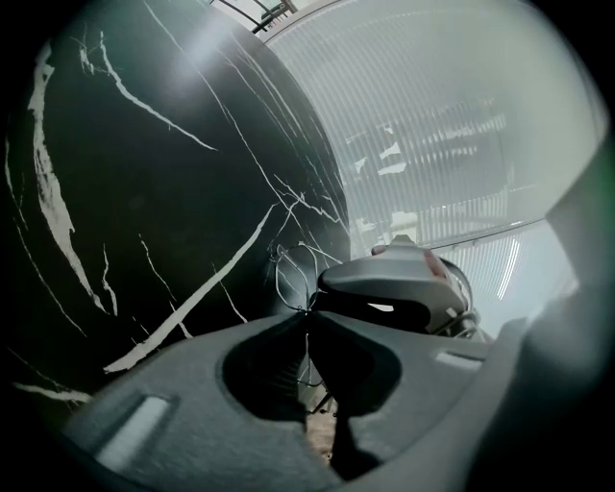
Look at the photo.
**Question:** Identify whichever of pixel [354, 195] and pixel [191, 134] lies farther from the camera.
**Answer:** pixel [354, 195]

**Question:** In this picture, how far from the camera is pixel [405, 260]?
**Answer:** 0.095 metres

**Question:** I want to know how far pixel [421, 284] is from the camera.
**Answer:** 0.077 metres

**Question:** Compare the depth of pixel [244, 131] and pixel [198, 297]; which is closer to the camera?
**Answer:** pixel [198, 297]

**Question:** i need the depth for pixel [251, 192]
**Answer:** 0.127 metres

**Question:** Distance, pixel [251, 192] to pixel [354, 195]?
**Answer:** 0.484 metres

